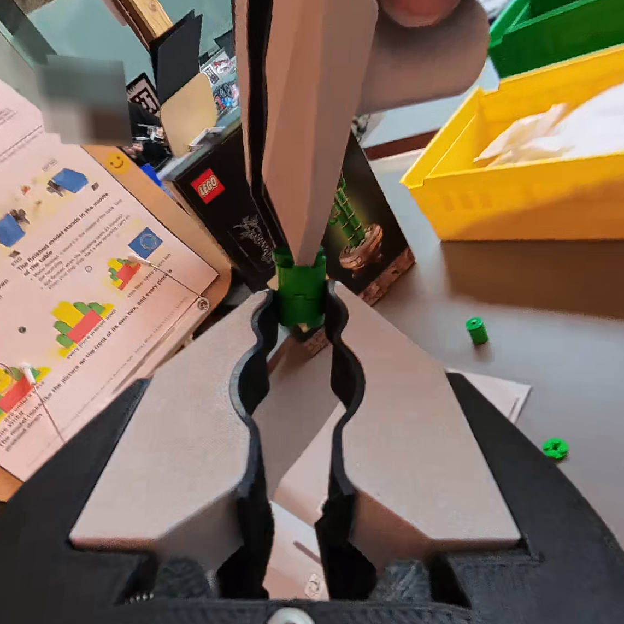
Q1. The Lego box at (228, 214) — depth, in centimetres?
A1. Approximately 45.1 cm.

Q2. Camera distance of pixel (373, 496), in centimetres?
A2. Somewhere near 6.8 cm.

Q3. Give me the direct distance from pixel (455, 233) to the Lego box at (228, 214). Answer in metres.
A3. They're about 0.289 m apart.

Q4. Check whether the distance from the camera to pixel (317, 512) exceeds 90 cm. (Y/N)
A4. N

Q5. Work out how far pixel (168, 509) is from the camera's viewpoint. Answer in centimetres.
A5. Maybe 6.7 cm.

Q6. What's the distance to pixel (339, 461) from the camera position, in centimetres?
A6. It's 7.5 cm away.

